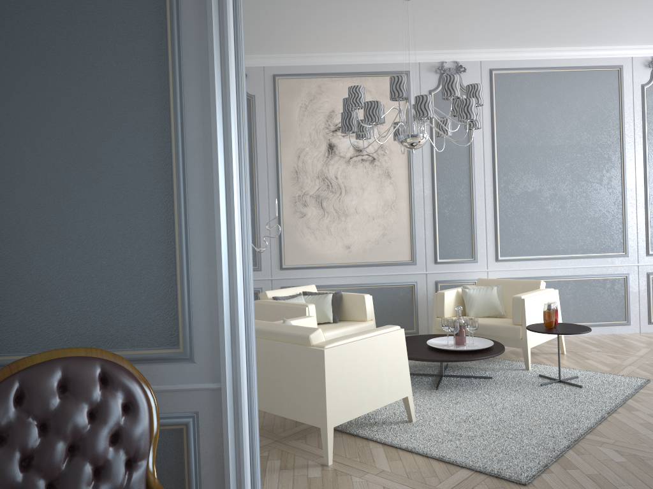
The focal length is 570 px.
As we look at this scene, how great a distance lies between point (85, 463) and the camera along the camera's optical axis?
1.41m

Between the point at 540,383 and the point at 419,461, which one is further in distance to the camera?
the point at 540,383

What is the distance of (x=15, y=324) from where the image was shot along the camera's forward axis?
1670 mm

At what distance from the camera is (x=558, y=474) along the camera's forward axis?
249 centimetres

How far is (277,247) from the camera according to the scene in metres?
5.33

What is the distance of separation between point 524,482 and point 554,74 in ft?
13.7

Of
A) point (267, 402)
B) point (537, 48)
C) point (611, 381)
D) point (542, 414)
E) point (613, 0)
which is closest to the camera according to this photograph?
point (267, 402)

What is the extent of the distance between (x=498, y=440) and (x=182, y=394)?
1.85 m

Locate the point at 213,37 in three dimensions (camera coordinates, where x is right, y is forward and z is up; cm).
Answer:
(-33, 168, 59)

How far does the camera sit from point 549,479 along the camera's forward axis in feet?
8.01

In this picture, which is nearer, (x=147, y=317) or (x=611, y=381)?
(x=147, y=317)

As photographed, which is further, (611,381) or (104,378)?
(611,381)

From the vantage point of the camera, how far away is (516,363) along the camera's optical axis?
4.40m

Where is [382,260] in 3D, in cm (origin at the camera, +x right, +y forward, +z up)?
(54, 536, -24)

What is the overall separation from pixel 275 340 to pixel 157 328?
1343 mm

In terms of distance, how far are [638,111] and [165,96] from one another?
5178 millimetres

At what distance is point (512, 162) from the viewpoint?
540cm

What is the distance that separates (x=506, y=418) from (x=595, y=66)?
12.4 ft

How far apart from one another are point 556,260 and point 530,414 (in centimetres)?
253

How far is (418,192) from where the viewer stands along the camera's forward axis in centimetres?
537

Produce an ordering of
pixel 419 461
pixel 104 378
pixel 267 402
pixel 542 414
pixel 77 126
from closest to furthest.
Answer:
pixel 104 378 < pixel 77 126 < pixel 419 461 < pixel 267 402 < pixel 542 414

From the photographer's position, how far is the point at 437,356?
3.76 m

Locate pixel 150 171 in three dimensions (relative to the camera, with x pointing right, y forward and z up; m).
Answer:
(-0.52, 1.68, 0.19)
